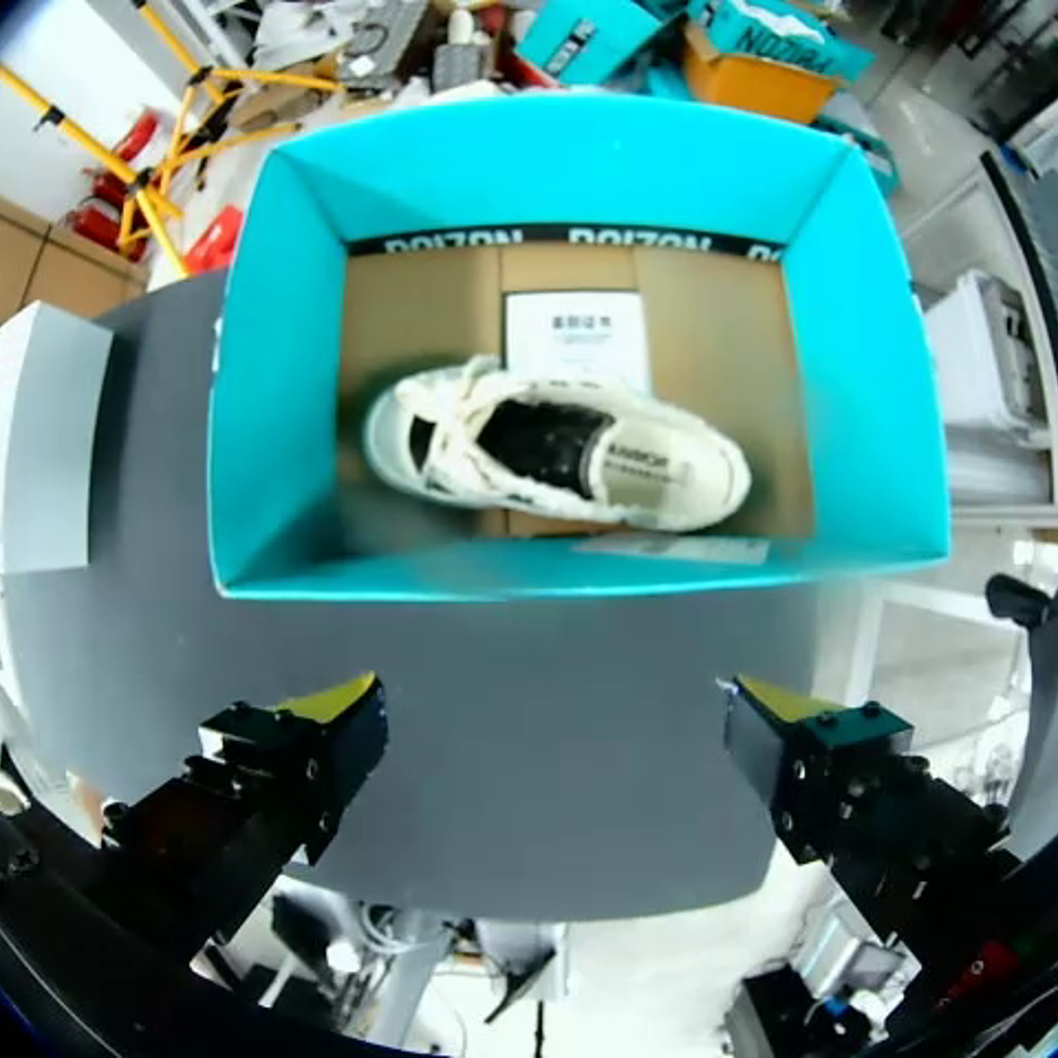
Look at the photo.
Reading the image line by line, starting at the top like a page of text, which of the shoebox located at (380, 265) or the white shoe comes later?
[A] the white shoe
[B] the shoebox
A
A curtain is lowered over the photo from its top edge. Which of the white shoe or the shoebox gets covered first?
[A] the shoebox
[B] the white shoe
A
